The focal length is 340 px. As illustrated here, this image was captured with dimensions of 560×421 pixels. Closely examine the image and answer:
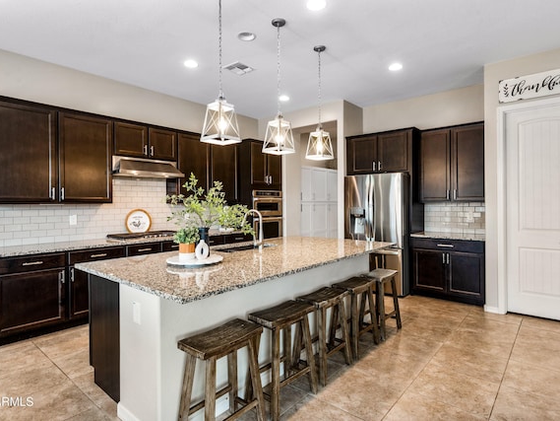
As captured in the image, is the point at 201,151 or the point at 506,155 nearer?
the point at 506,155

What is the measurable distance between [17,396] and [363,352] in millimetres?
2628

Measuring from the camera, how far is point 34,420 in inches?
81.8

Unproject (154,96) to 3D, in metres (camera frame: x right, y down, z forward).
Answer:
(-1.80, -1.63, 4.87)

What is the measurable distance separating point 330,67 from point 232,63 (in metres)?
1.16

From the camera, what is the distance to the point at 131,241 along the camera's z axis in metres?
3.96

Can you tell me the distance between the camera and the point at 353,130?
565cm

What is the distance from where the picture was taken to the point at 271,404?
2.06m

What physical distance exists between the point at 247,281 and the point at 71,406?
1504 millimetres

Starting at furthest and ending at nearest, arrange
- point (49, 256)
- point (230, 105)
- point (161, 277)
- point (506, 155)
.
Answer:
point (506, 155)
point (49, 256)
point (230, 105)
point (161, 277)

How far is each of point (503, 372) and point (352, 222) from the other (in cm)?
286

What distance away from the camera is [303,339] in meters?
2.59

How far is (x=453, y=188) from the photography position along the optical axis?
4.70 meters

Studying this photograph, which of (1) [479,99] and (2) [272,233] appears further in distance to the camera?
(2) [272,233]

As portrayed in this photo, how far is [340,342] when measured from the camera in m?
3.02

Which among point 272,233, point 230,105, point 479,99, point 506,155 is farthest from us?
point 272,233

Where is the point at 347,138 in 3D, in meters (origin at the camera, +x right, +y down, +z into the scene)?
(1.09, -1.15, 5.47)

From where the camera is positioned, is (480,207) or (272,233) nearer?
(480,207)

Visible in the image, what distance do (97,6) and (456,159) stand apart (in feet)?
14.6

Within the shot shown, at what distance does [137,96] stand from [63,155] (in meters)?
1.43

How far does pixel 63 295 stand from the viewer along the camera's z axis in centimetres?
348

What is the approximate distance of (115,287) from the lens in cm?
215

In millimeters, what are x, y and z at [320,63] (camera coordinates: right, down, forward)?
(468, -1705, 3971)
